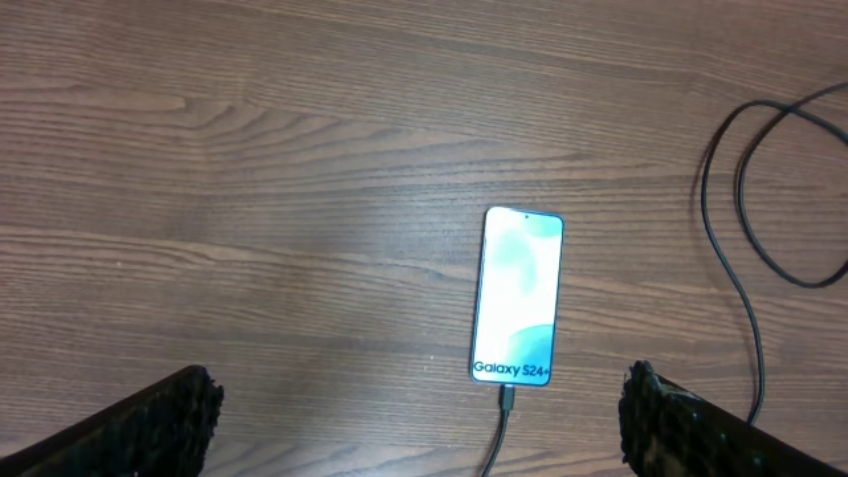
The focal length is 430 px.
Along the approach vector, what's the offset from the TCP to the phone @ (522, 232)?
29.1 centimetres

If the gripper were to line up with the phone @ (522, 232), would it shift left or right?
right

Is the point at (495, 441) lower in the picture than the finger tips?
yes

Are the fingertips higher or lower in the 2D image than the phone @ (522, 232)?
lower

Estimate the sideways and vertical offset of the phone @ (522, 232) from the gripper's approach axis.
9.1 centimetres to the right, 9.8 centimetres down

